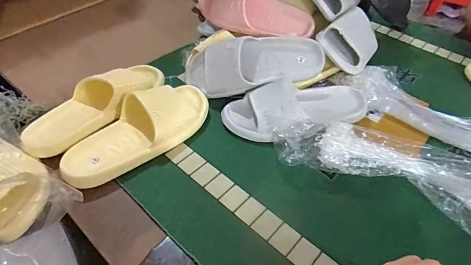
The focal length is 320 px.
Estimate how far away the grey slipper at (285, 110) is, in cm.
57.0
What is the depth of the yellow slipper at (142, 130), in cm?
51.4
